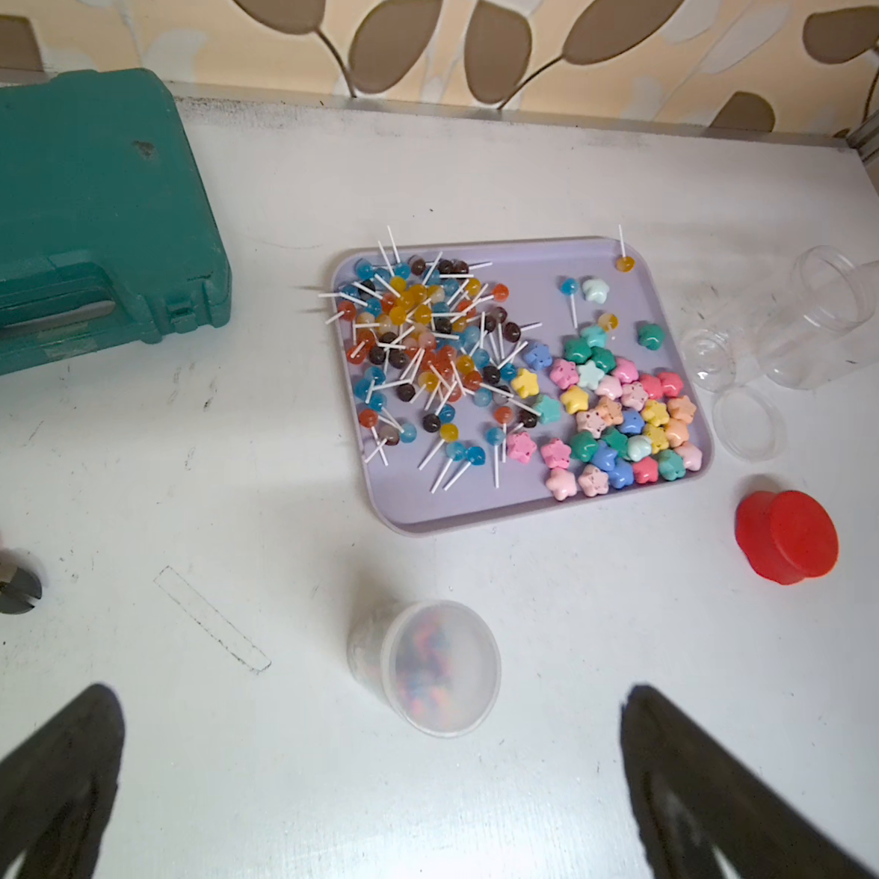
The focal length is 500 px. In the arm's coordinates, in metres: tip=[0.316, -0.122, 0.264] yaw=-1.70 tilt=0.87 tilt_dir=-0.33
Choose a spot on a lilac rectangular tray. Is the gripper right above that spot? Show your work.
Lilac rectangular tray: pixel (433, 518)
Spot straight below the gripper: (282, 664)
Error right in the picture ≈ 0.103 m
Error up in the picture ≈ 0.092 m
Picture right, in the arm's axes = (cos(yaw), sin(yaw)) = (cos(-1.70), sin(-1.70)) = (-0.129, -0.992)
Picture up, in the arm's axes = (-sin(yaw), cos(yaw)) = (0.992, -0.129)
Move = error right × picture right + error up × picture up = 0.103 × (-0.129, -0.992) + 0.092 × (0.992, -0.129) = (0.078, -0.114) m
Goal = tip + move = (0.316, -0.122) + (0.078, -0.114) = (0.394, -0.236) m
Distance to move = √(0.078² + (-0.114)²) = 0.138 m
Lined up (within 0.02 m)? 0.138 ≥ 0.02, so no
